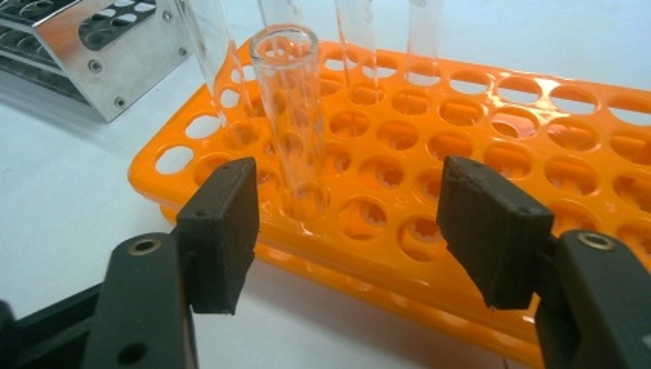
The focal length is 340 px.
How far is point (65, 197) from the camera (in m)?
0.207
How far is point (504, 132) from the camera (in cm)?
14.6
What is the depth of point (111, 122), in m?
0.246
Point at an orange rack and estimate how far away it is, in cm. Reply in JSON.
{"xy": [535, 123], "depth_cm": 14.3}
